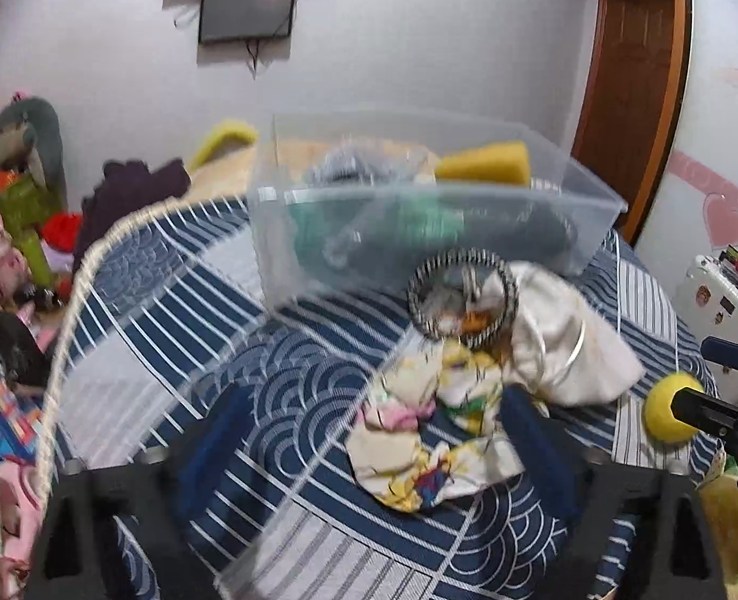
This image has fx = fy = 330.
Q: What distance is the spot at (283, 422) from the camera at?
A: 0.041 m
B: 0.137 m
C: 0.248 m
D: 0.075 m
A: B
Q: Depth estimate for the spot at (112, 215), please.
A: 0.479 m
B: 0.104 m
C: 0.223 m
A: A
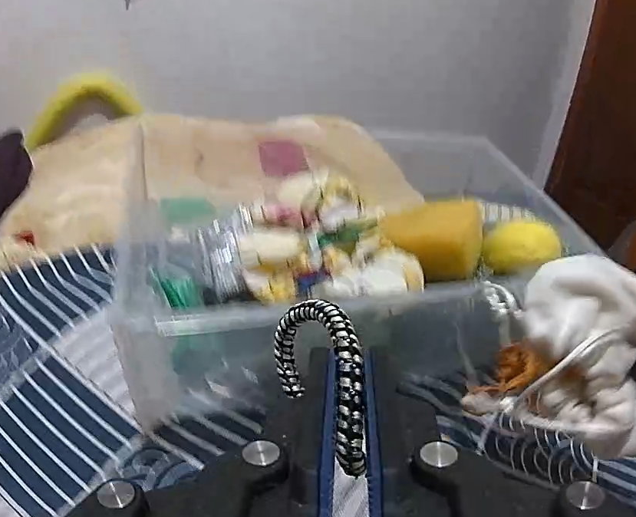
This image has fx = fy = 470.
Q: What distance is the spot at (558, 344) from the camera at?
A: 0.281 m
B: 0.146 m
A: B
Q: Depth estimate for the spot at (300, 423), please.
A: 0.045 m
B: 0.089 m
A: B
